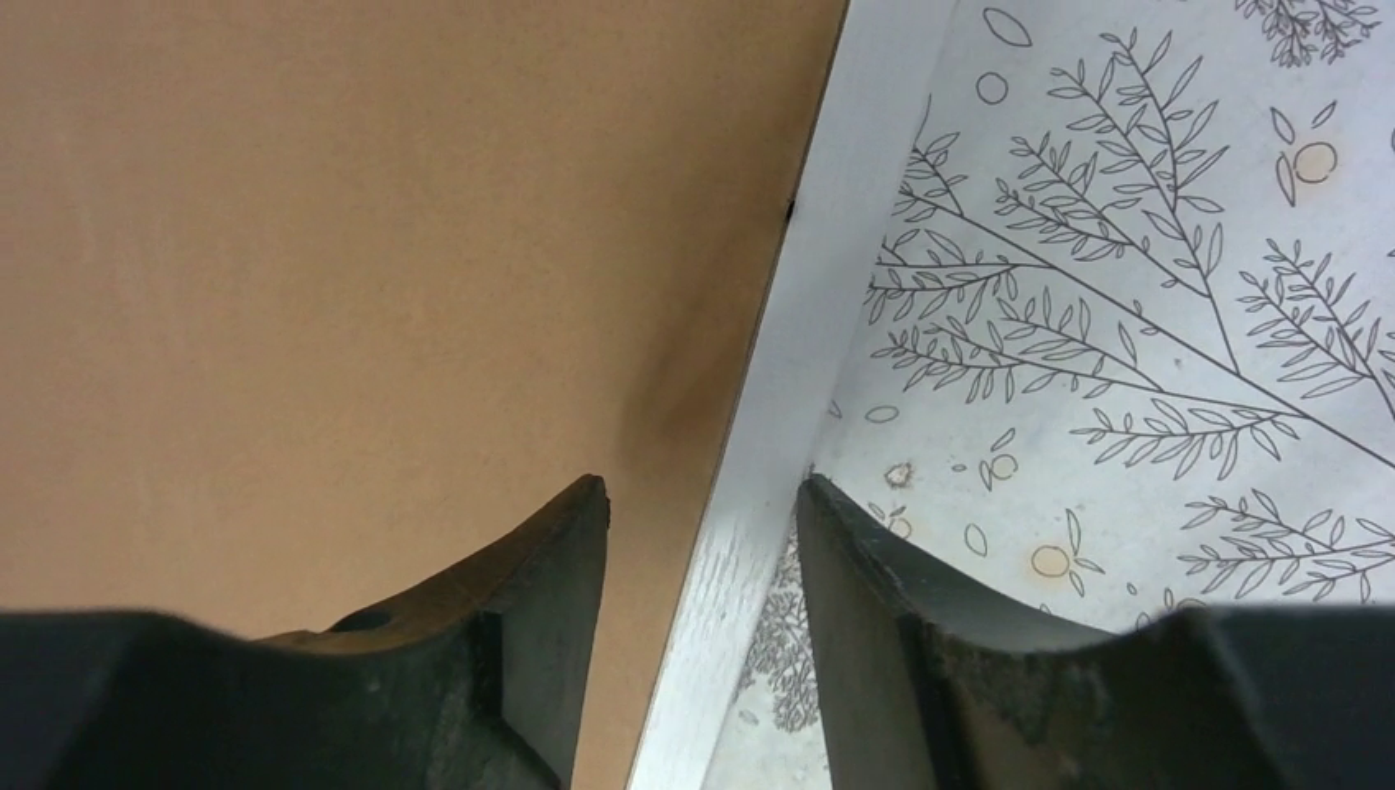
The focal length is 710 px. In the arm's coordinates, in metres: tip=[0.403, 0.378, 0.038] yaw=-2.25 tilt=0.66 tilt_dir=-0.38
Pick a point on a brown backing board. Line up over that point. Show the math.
Brown backing board: at (390, 229)
Going straight down, the gripper lands at: (719, 461)
Offset right in the picture ≈ -0.075 m
Offset up in the picture ≈ 0.054 m
Picture right, in the arm's axes = (cos(yaw), sin(yaw)) = (cos(-2.25), sin(-2.25)) = (-0.628, -0.778)
Picture up, in the arm's axes = (-sin(yaw), cos(yaw)) = (0.778, -0.628)
Move = offset right × picture right + offset up × picture up = -0.075 × (-0.628, -0.778) + 0.054 × (0.778, -0.628) = (0.089, 0.024) m
Target = tip + move = (0.403, 0.378) + (0.089, 0.024) = (0.492, 0.402) m
Distance to move = √(0.089² + 0.024²) = 0.092 m
Already lined up (within 0.02 m)? 0.092 ≥ 0.02, so no
